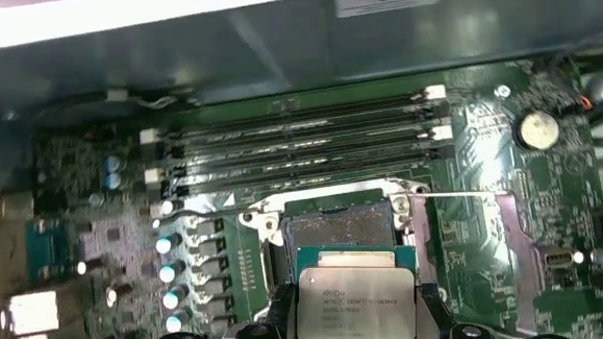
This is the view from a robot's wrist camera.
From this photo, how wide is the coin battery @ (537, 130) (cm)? 2.3 cm
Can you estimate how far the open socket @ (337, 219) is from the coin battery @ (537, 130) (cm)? 11.5 cm
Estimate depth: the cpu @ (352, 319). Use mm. 150 mm
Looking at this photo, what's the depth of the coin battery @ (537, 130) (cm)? 21.6 cm
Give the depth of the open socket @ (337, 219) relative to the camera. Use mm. 219 mm
